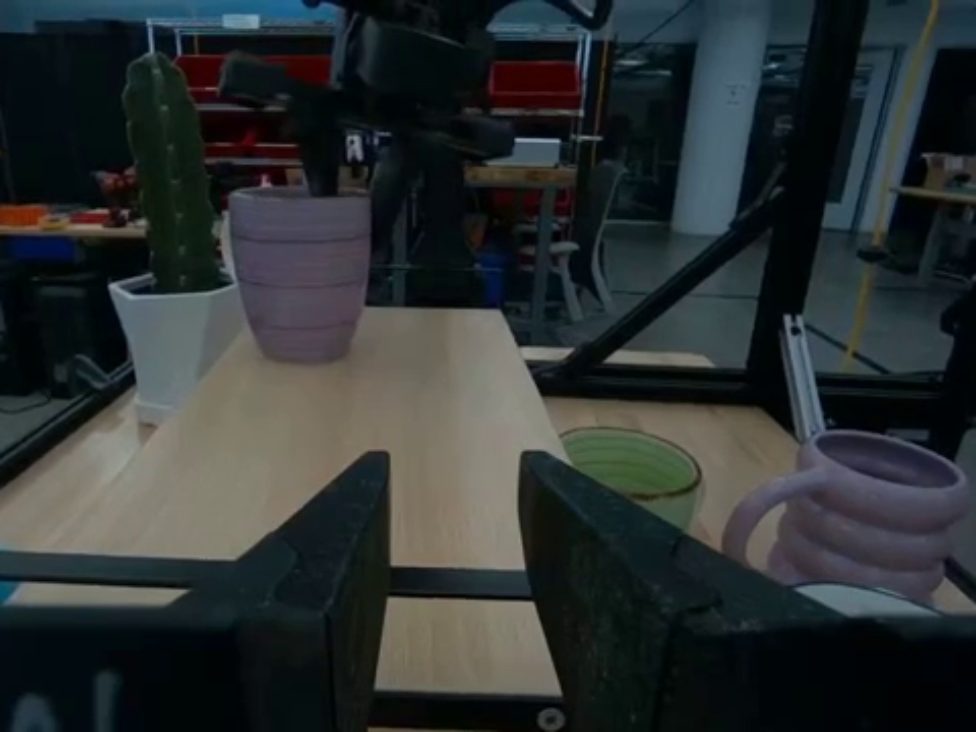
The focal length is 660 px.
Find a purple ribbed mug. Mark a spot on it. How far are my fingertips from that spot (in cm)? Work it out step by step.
Where the fingertips would meet: pixel (466, 487), depth ≈ 11.0 cm
Purple ribbed mug: pixel (299, 269), depth ≈ 39.5 cm
Ahead = object depth - fingertip depth = 39.5 - 11.0 = 28.5 cm
Right of the fingertips ≈ -7.3 cm
Down from the fingertips ≈ -8.1 cm
Straight-line distance = sqrt(ahead^2 + right^2 + down^2) = sqrt(28.5^2 + (-7.3)^2 + (-8.1)^2) = 30.5 cm
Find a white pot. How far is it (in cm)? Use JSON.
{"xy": [179, 342], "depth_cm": 64.0}
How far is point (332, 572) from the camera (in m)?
0.066
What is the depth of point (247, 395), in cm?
35.8
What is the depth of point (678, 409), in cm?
73.6
